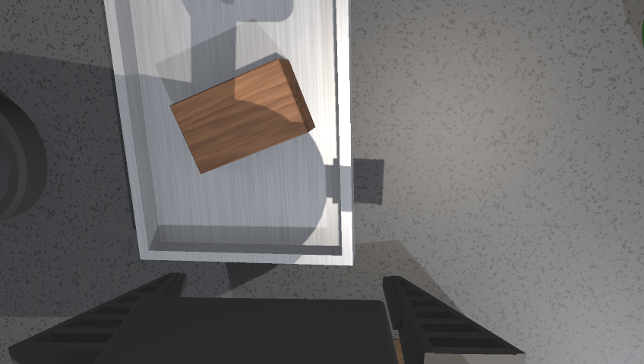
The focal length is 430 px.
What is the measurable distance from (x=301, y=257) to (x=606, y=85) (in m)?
0.192

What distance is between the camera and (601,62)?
0.224 m

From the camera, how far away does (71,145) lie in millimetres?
279

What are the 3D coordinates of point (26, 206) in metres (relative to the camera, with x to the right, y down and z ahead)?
(-0.199, 0.017, 0.286)

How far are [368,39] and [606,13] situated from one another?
0.399 ft

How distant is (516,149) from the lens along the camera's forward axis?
0.240 meters

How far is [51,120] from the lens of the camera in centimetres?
27.7

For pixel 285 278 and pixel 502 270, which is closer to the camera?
pixel 502 270

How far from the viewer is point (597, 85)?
0.226 metres

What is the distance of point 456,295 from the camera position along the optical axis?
0.265 metres

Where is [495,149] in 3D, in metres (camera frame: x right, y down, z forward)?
(0.099, -0.018, 0.241)

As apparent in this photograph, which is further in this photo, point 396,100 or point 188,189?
point 188,189

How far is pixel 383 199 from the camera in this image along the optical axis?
10.14 inches

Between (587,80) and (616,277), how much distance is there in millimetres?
117

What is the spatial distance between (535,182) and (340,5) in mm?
147

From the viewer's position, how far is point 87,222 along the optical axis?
291mm

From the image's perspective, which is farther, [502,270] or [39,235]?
[39,235]
